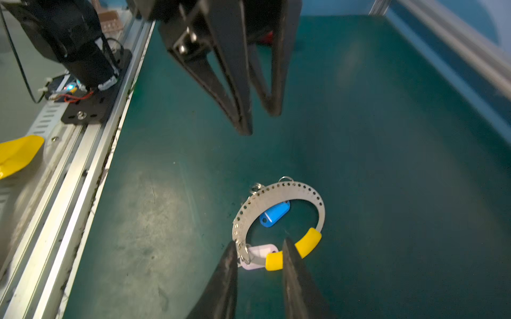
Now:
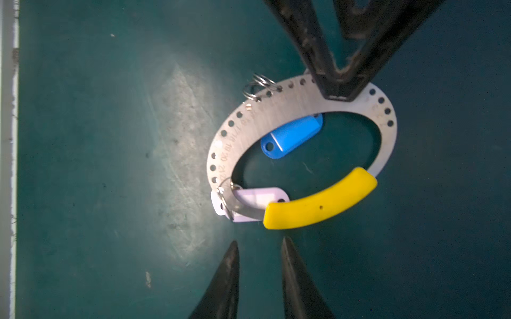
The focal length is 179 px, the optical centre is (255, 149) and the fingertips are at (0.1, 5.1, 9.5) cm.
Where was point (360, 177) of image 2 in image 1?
[312, 233]
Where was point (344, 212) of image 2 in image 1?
[308, 256]
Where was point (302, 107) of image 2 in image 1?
[279, 197]
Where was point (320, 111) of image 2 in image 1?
[288, 199]
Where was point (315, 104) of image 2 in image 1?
[285, 196]
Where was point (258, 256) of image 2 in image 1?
[263, 296]
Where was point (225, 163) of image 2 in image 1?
[242, 230]
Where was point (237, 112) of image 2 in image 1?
[248, 201]
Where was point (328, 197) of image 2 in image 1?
[299, 245]
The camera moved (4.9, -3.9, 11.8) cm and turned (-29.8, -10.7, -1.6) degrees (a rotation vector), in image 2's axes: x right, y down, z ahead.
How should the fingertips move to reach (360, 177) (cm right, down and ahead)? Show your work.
In image 1: (312, 233)
Lens distortion: small, but non-square pixels can throw off triangulation
Depth by eye ≈ 12.2 cm
Right of the camera = (x - centre x) · depth / focal length = (360 - 255) · 12.2 / 179 = 7.2 cm
Down from the camera = (y - centre y) · depth / focal length = (177 - 149) · 12.2 / 179 = 1.9 cm
From the fingertips = (right, down, depth) - fingertips = (7.2, 1.9, 12.2) - (0.1, 5.1, 9.5) = (7.1, -3.2, 2.7) cm
Would the fingertips close on that exact spot? no
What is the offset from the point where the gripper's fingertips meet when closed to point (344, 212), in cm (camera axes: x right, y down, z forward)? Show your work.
In image 1: (308, 256)
Lens distortion: small, but non-square pixels can throw off triangulation
Depth by eye ≈ 12.8 cm
Right of the camera ≈ 6.4 cm
Down from the camera ≈ 4.2 cm
From the fingertips = (right, down, depth) - fingertips = (6.4, 4.2, 12.8) - (0.1, 5.1, 9.5) = (6.3, -0.9, 3.3) cm
Would the fingertips close on that exact spot? no
